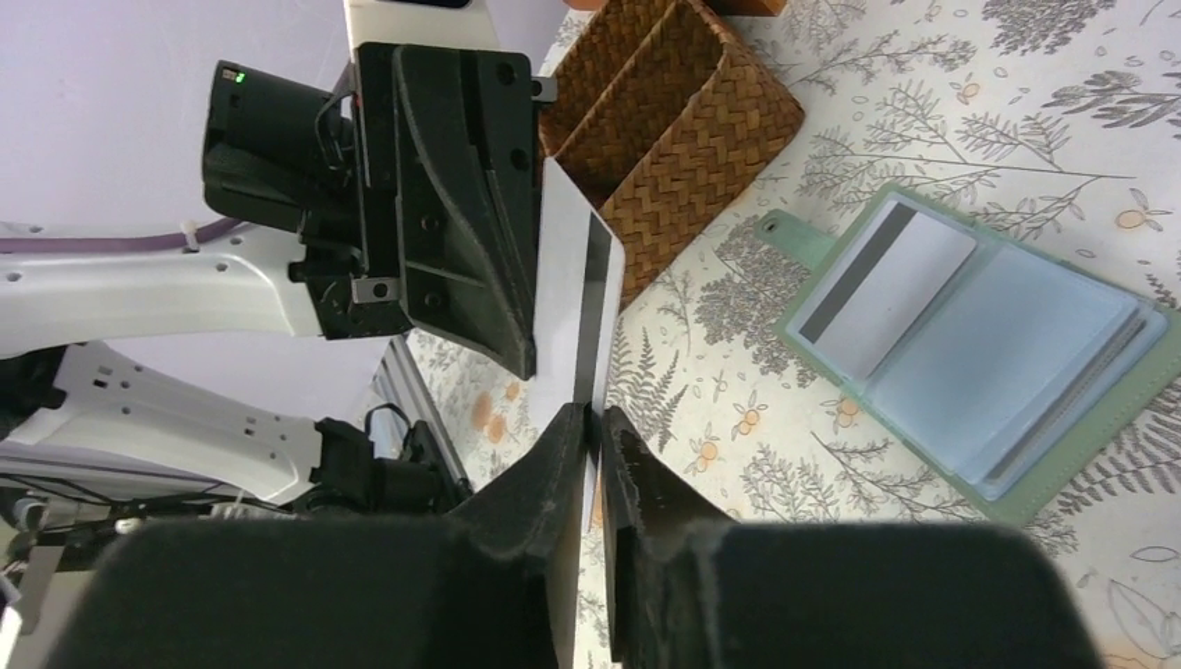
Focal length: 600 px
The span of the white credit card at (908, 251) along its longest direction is 0.089 m.
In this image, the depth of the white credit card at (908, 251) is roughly 0.307 m.
